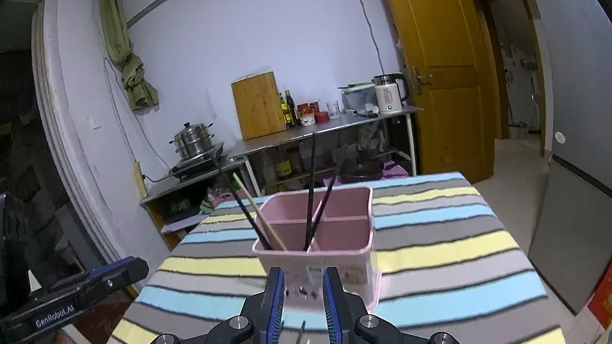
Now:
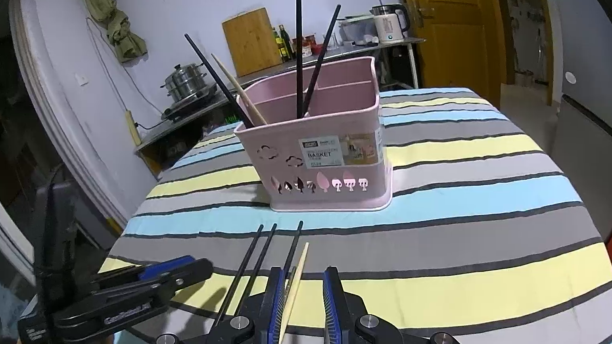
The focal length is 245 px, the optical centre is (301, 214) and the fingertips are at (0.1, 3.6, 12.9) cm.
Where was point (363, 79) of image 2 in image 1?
[361, 214]
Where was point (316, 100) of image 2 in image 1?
[322, 230]
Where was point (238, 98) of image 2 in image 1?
[256, 217]
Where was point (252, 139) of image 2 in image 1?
[268, 258]
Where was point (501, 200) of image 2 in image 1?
[468, 304]
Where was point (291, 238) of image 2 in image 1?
[295, 335]
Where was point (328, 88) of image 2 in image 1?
[333, 221]
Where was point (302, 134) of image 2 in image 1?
[309, 262]
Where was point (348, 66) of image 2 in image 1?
[351, 197]
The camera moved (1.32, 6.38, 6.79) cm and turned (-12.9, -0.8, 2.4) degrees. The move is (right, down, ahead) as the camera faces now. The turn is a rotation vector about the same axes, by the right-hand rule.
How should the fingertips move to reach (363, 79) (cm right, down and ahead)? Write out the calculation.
Match in image 1: (361, 214)
Lens distortion: too large to triangulate
Estimated depth ~ 23.3 cm
Right of the camera ~ 6.8 cm
Down from the camera ~ -14.8 cm
From the fingertips = (right, down, depth) - fingertips = (6.8, -14.8, 23.3) - (0.1, 3.6, 12.9) = (6.7, -18.4, 10.4) cm
Is that point where the fingertips would close? no
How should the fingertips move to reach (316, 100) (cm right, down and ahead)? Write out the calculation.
Match in image 1: (322, 230)
Lens distortion: too large to triangulate
Estimated depth ~ 22.8 cm
Right of the camera ~ 1.5 cm
Down from the camera ~ -11.5 cm
From the fingertips = (right, down, depth) - fingertips = (1.5, -11.5, 22.8) - (0.1, 3.6, 12.9) = (1.4, -15.1, 9.9) cm
Is that point where the fingertips would close? no
